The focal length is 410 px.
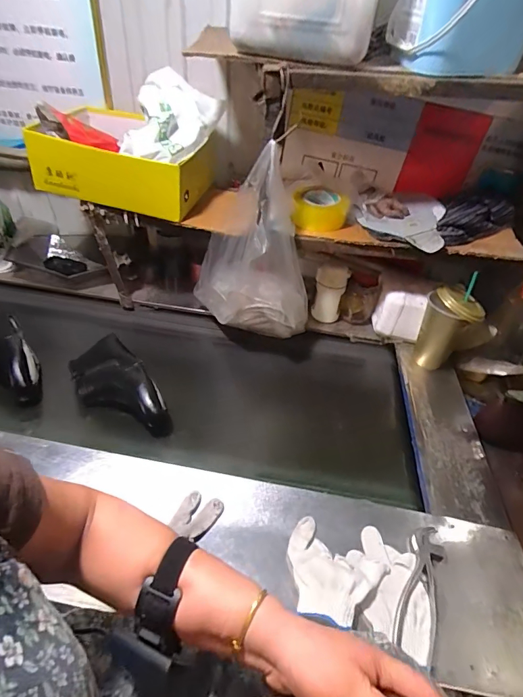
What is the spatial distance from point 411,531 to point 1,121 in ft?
4.23

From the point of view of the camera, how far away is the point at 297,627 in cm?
31.5

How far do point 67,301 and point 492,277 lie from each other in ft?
3.67

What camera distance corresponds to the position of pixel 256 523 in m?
0.62

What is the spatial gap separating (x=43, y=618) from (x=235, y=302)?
27.53 inches

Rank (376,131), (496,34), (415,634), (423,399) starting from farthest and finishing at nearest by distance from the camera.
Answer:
1. (376,131)
2. (423,399)
3. (496,34)
4. (415,634)

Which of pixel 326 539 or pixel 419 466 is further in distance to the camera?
pixel 419 466

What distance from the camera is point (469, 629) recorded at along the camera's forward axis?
53.6cm

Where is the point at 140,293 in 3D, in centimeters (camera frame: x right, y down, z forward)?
(-32.2, -14.7, 108.6)

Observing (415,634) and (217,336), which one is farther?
(217,336)

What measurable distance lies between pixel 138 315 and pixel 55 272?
267mm

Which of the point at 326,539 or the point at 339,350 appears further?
the point at 339,350

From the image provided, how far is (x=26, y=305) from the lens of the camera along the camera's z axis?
104.9 cm

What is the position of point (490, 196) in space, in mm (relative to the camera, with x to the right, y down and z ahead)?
(520, -344, 923)

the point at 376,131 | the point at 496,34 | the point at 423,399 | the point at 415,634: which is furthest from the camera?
the point at 376,131

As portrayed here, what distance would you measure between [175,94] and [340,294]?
58.5 centimetres

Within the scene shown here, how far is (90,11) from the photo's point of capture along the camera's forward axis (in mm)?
847

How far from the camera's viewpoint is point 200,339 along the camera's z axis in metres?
1.02

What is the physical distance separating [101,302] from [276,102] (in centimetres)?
66.3

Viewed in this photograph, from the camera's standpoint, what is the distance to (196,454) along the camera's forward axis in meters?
0.75

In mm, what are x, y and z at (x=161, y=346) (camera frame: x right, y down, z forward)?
(-247, -4, 1001)

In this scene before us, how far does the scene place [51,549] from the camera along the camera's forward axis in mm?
333

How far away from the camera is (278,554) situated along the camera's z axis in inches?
23.10
